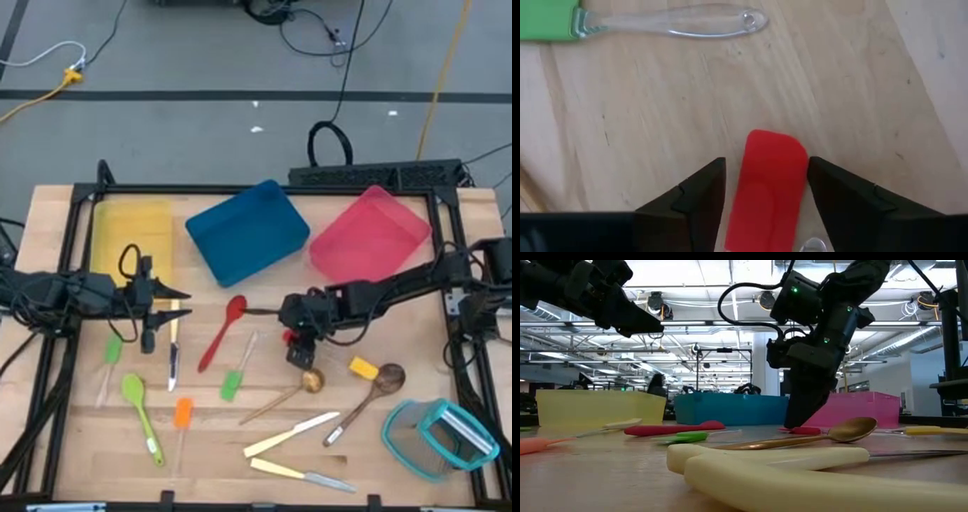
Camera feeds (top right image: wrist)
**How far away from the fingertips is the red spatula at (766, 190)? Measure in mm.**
13

